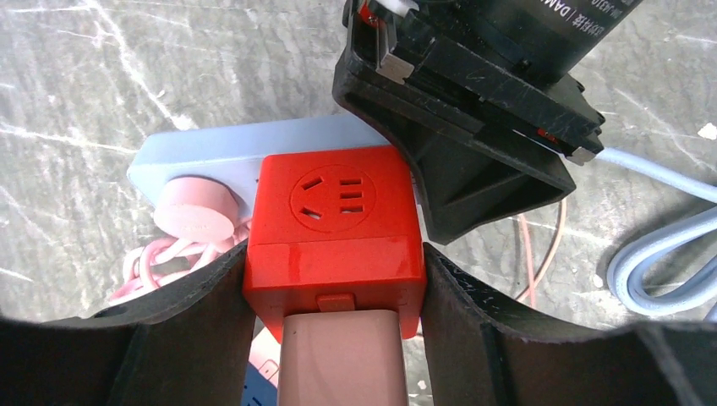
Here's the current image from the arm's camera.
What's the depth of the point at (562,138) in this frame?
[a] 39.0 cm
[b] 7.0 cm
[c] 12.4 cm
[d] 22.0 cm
c
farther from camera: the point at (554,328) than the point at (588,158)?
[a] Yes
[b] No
b
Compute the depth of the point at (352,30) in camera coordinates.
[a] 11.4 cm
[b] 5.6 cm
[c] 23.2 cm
a
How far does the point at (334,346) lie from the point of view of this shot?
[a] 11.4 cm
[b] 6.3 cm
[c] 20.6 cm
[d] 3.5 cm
a
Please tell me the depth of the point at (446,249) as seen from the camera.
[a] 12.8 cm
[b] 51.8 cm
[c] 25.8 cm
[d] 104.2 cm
c
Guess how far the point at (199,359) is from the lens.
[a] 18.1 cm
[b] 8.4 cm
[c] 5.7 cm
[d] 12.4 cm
b
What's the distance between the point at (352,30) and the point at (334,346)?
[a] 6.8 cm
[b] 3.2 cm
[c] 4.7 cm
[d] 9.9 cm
d
